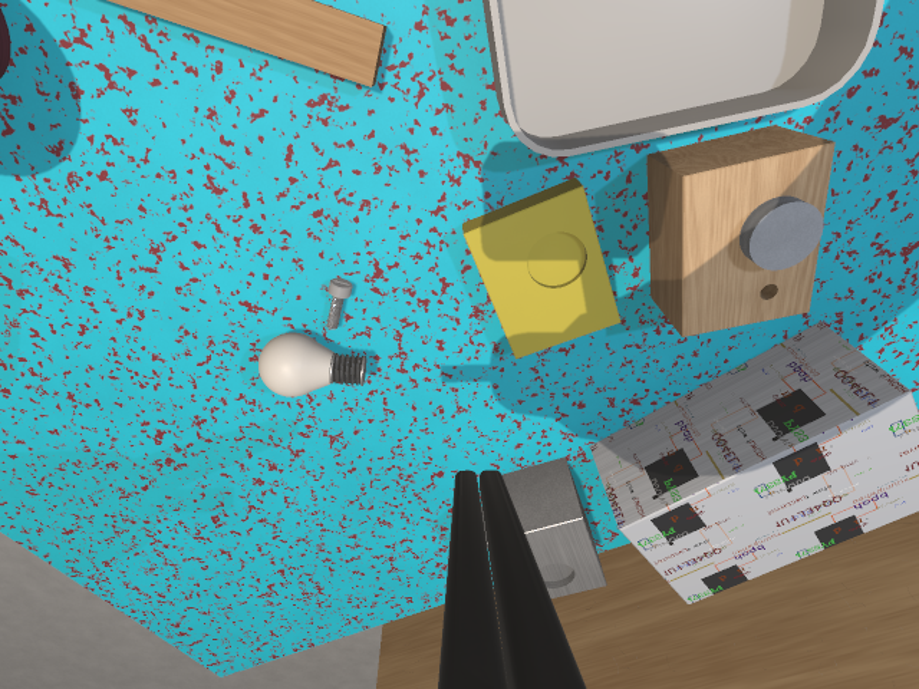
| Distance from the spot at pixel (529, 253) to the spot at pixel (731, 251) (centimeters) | 8.7 |
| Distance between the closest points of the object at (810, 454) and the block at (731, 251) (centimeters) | 4.8 |
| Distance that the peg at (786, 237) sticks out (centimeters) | 0.8 |
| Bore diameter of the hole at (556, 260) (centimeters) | 2.9 |
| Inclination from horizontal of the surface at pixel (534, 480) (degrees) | 90 |
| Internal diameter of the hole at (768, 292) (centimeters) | 0.8 |
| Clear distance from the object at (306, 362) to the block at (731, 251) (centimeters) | 15.4 |
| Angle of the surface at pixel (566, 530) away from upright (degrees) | 88 |
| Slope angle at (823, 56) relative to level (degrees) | 90 |
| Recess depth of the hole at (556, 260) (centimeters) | 0.3 |
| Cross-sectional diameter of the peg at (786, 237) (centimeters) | 2.9 |
